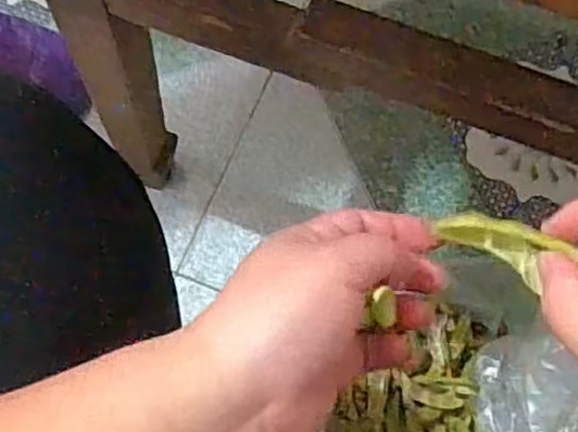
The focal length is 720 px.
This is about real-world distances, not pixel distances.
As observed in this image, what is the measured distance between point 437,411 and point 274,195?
275 millimetres

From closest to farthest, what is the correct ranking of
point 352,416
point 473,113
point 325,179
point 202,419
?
point 202,419 → point 473,113 → point 352,416 → point 325,179

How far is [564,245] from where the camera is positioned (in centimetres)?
28.1

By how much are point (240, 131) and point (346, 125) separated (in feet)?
0.38

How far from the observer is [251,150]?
77.7 centimetres

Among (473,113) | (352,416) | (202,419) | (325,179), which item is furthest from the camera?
(325,179)

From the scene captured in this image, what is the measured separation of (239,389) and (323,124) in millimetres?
577

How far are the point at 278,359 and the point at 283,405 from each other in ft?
0.06

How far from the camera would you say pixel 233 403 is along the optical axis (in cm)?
23.4

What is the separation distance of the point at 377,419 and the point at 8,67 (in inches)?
17.78

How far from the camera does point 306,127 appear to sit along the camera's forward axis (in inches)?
30.98

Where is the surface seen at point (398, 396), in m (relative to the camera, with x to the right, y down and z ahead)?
(0.095, 0.157, 0.627)

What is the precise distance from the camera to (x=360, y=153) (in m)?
0.78

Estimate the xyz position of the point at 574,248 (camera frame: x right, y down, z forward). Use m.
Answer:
(0.111, 0.012, 0.279)

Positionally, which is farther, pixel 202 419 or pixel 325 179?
pixel 325 179

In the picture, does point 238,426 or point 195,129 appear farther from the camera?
point 195,129

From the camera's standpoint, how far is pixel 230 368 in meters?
0.23

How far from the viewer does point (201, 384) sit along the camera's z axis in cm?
23.1

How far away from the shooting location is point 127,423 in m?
0.22

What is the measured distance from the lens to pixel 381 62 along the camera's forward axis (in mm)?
417

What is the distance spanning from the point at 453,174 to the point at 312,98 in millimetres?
174

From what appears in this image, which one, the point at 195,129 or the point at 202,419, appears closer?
the point at 202,419

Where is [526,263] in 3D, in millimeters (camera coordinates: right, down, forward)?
(97, 19, 294)
